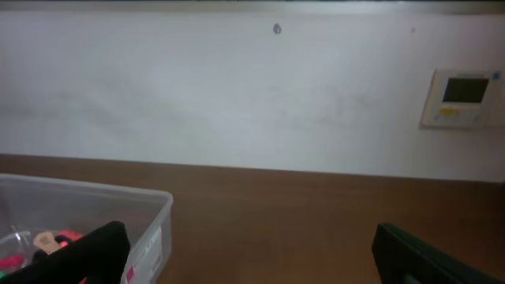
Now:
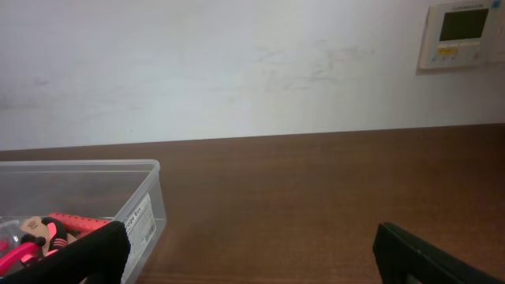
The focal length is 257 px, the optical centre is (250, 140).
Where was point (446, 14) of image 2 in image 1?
[449, 79]
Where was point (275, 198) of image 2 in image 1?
[275, 237]
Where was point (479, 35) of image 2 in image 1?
[479, 101]
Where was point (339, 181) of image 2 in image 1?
[337, 227]
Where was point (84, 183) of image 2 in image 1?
[98, 205]
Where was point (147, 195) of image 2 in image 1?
[159, 228]
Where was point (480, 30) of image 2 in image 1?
[480, 96]
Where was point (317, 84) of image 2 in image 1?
[324, 127]
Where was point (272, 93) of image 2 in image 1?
[281, 130]
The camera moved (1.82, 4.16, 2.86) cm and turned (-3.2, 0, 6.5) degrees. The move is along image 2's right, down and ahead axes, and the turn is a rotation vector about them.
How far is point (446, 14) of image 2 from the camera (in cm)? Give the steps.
Same point in image 1: (449, 79)
Lens distortion: small
Corrected for the turn = (449, 79) rotated by (3.2, 0, -6.5) degrees = (443, 41)
Disparity in y = 41 - 14 = 27 px
Pixels from centre = 41 - 140 = -99 px
Depth = (focal length · move down - pixels from centre · move ahead) / disparity = (257 · 4.16 - (-99) · 2.86) / 27 = (1069.12 - (-283.14)) / 27 = 1352.26 / 27 = 50.1 cm
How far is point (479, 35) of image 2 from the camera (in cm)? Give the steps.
Same point in image 1: (479, 101)
Lens distortion: small
Corrected for the turn = (479, 101) rotated by (3.2, 0, -6.5) degrees = (475, 60)
Disparity in y = 60 - 35 = 25 px
Pixels from centre = 60 - 140 = -80 px
Depth = (focal length · move down - pixels from centre · move ahead) / disparity = (257 · 4.16 - (-80) · 2.86) / 25 = (1069.12 - (-228.8)) / 25 = 1297.92 / 25 = 51.9 cm
